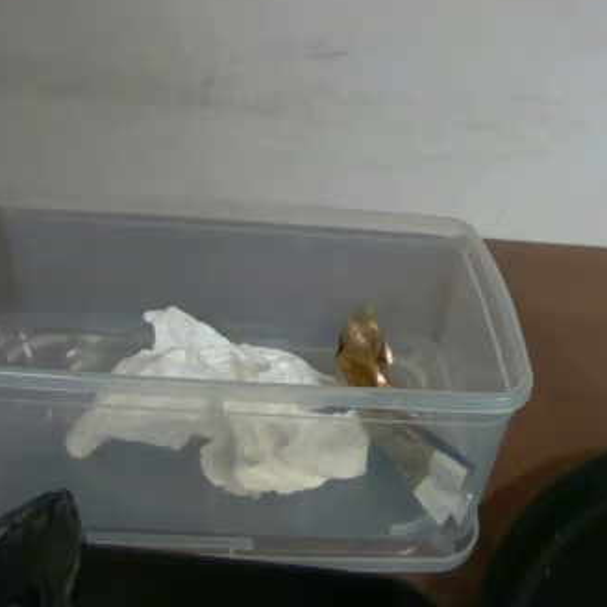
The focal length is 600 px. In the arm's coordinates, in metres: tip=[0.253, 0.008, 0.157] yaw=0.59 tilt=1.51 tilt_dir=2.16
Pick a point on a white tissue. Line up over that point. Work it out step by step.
White tissue: pixel (280, 446)
Where the gripper would land: below the image
Offset right in the image ≈ -0.036 m
Offset up in the image ≈ 0.154 m
Image right, in the arm's axes = (cos(yaw), sin(yaw)) = (cos(0.59), sin(0.59)) = (0.831, 0.556)
Image up, in the arm's axes = (-sin(yaw), cos(yaw)) = (-0.556, 0.831)
Move = offset right * image right + offset up * image up = -0.036 * (0.831, 0.556) + 0.154 * (-0.556, 0.831) = (-0.116, 0.108) m
Target = tip + move = (0.253, 0.008) + (-0.116, 0.108) = (0.137, 0.116) m
Distance to move = sqrt((-0.116)^2 + 0.108^2) = 0.158 m
Already lined up (within 0.02 m)? 0.158 >= 0.02, so no
